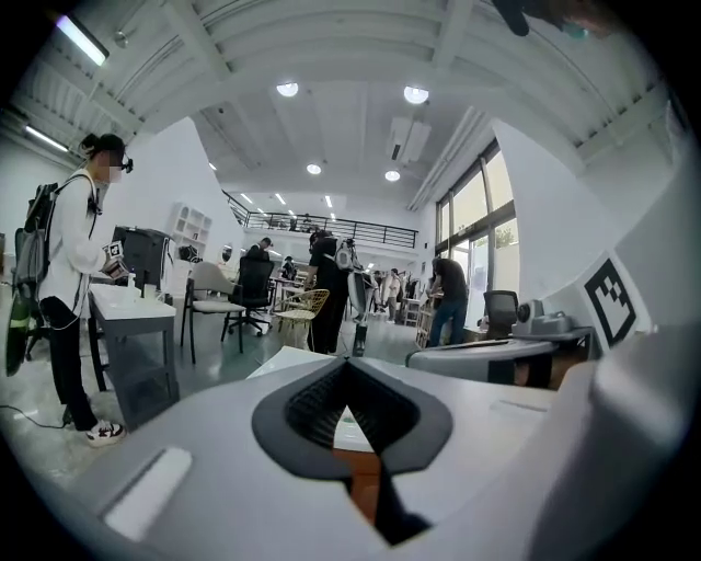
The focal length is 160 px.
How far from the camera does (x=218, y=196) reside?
3350 millimetres

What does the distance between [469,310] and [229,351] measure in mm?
4329

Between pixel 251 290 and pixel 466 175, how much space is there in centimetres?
577.3

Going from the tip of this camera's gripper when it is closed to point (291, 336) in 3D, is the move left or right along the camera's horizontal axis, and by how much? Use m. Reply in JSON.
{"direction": "left", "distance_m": 0.716}

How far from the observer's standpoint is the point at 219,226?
11.863 feet

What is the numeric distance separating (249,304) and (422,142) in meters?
5.59

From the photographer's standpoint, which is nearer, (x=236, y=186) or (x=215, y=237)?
(x=215, y=237)

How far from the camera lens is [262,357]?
133.5 centimetres

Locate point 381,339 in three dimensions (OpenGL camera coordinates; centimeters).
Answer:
(65.0, -111.1, -275.2)

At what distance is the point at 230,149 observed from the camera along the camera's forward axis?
4937 mm

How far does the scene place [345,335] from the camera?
8.589 ft

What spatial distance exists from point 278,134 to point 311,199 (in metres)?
2.91

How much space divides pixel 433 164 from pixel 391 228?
2.79 meters

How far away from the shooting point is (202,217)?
2927 mm

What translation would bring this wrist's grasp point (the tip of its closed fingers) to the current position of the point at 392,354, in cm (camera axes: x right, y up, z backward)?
(63.7, -100.4, -193.9)

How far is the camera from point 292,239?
251.33 inches

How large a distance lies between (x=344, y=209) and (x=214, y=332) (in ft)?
20.76

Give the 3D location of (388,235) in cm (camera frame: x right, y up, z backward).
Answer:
(174.7, 164.3, -638.2)

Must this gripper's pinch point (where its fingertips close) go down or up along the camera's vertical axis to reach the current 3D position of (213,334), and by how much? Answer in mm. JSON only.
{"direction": "down", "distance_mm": 598}

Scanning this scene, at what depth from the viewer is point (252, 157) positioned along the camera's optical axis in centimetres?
565.5

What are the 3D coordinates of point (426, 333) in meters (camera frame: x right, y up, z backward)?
(1.224, -0.864, -2.244)

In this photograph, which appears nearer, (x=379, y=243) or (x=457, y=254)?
(x=457, y=254)

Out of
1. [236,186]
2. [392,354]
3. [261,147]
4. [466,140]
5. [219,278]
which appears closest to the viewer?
[219,278]

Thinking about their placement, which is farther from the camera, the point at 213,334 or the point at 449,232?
the point at 449,232

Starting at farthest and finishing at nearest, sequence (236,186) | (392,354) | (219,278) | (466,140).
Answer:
(236,186), (466,140), (392,354), (219,278)

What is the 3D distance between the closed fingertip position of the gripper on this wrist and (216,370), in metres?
1.40

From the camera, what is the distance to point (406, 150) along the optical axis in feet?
13.45
